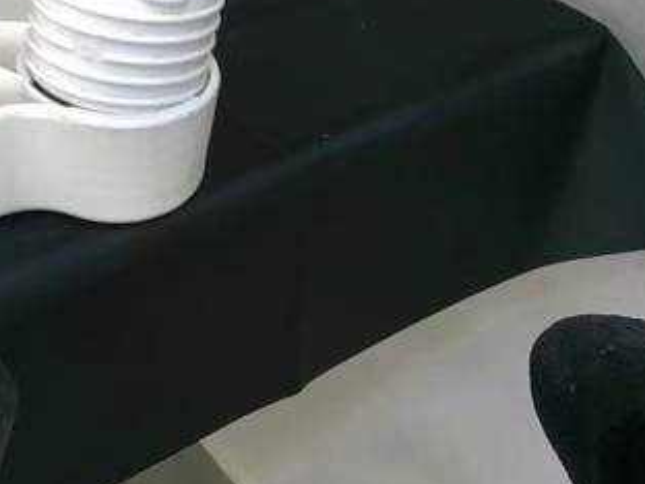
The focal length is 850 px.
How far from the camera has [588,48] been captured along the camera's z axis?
400mm

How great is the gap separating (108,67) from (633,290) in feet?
1.075

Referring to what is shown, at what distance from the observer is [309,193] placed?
299 mm

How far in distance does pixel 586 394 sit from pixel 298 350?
25.5cm

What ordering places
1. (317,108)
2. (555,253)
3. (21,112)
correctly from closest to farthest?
(21,112) < (317,108) < (555,253)

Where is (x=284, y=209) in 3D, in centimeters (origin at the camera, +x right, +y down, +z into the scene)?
(-1.3, -1.1, 29.2)

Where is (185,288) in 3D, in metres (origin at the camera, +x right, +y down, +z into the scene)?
(-0.045, 0.015, 0.275)

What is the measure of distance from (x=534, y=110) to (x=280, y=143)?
5.61 inches

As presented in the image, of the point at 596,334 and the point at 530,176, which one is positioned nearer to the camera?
the point at 596,334

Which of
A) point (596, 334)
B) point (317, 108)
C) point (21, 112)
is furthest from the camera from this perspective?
point (317, 108)

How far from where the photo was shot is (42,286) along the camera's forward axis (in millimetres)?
232

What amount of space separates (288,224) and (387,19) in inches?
5.30

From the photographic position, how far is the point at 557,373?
0.098m

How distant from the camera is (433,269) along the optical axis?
0.387 metres

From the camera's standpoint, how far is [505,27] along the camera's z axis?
1.309 feet

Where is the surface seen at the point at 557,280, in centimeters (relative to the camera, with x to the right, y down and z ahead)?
(12.8, 2.2, 48.3)

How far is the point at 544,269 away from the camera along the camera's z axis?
1.598 ft

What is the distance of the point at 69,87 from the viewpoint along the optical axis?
0.218m

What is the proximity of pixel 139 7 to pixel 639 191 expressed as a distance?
29.2 cm

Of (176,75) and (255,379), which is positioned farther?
(255,379)

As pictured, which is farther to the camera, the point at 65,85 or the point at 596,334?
the point at 65,85

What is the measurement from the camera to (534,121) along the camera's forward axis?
39.0cm

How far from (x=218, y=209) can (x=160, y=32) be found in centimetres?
7.1
